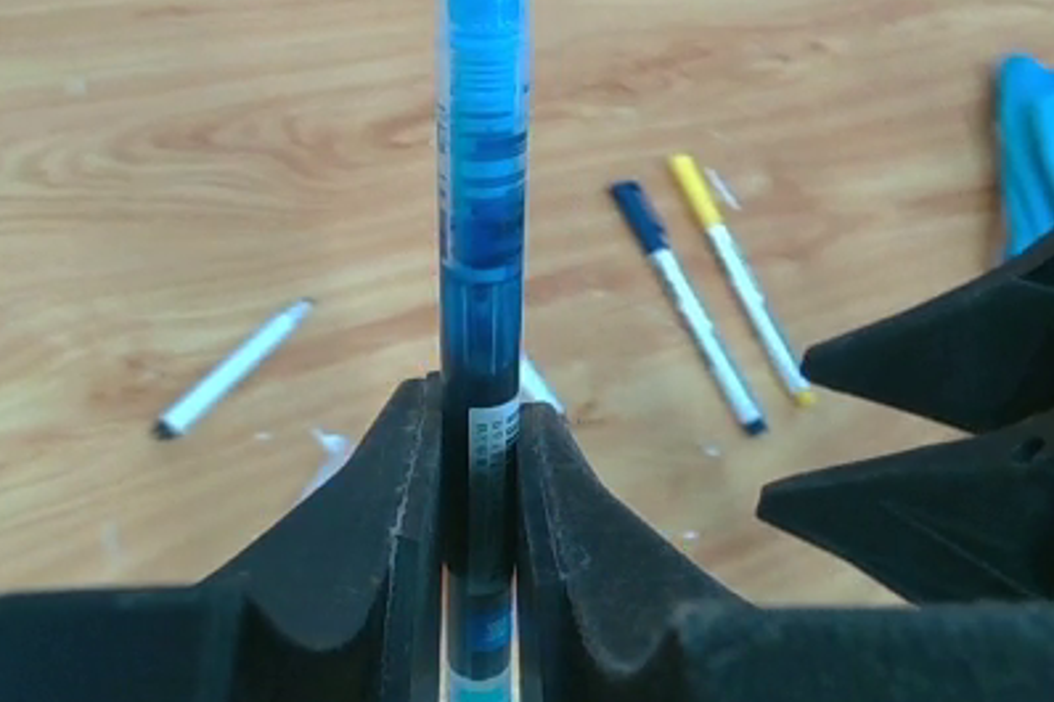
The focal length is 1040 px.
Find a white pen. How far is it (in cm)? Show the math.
Position in the image: (173, 422)
Endpoints: (157, 436), (311, 302)
Size in the image = sqrt((311 - 157)**2 + (436 - 302)**2) = 204 px
Real size ~ 8.4 cm
Depth = focal length * real size / size in the image = 1040 * 8.4 / 204 = 42.8 cm
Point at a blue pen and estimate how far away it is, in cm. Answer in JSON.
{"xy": [480, 83], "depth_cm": 10.7}
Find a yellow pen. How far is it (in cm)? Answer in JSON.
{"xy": [687, 170], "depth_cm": 53.4}
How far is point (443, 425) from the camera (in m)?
0.13
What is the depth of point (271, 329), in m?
0.43
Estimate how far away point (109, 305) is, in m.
0.42
